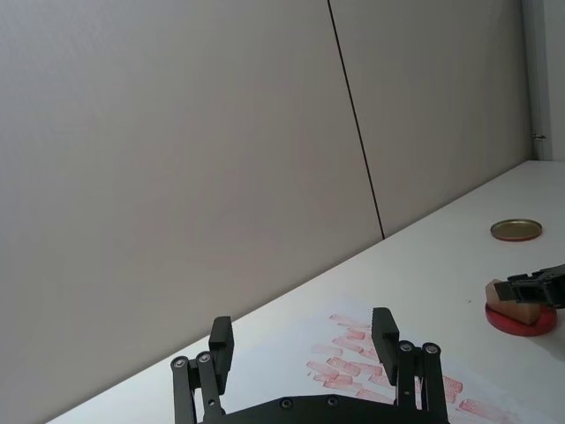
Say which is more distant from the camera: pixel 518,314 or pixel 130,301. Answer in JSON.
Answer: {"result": "pixel 130,301"}
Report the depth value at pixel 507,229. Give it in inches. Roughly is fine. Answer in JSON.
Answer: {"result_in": 20}
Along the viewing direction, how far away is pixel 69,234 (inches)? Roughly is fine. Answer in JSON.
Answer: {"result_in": 15}
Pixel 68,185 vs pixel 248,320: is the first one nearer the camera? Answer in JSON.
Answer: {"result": true}
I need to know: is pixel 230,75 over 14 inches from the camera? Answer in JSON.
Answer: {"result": true}
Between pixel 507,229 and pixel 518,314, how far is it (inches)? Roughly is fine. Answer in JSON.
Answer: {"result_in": 8}
